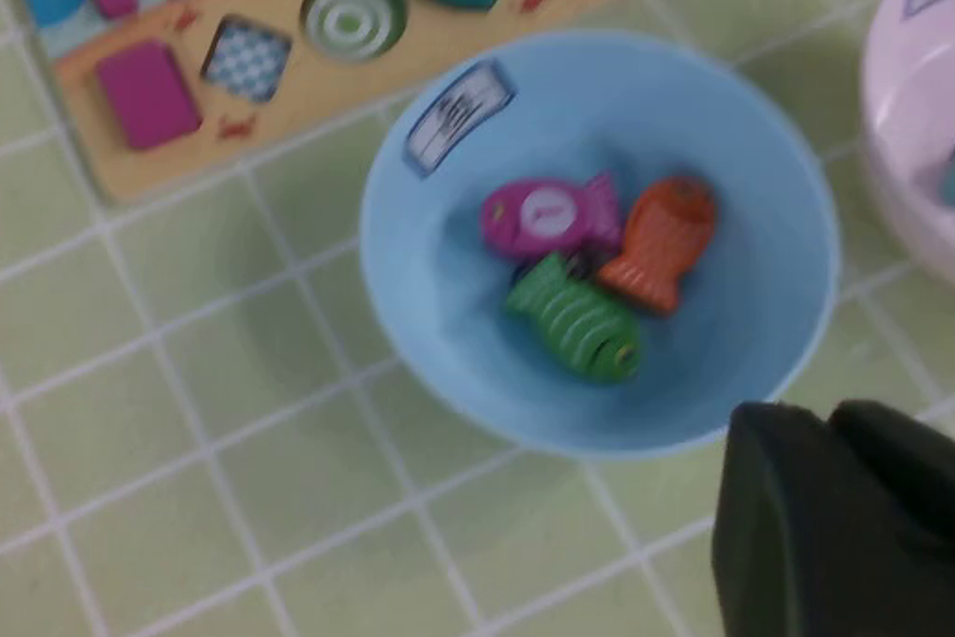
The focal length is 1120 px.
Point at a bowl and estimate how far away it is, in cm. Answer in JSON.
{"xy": [563, 104], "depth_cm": 32.8}
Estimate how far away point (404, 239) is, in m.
0.317
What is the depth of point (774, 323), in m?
0.291
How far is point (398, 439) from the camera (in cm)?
31.8
